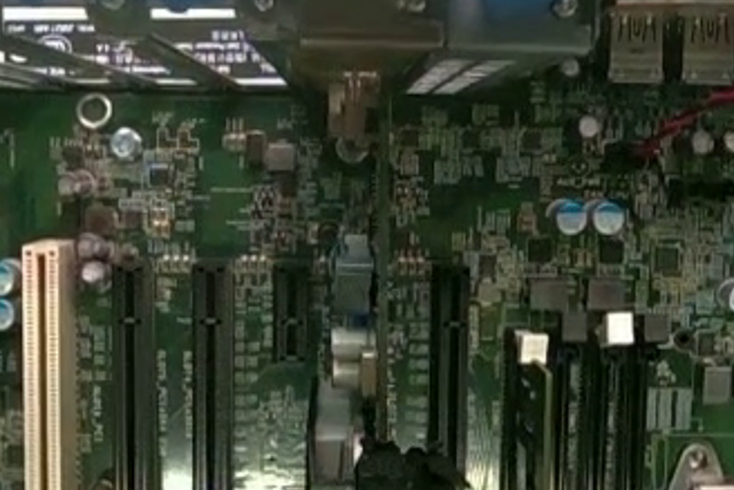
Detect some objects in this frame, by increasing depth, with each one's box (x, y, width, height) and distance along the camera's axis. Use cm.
blue silver capacitor: [591, 199, 36, 38]; 22.3 cm
black memory slot: [427, 264, 43, 206]; 22.8 cm
black memory slot: [273, 262, 40, 100]; 22.9 cm

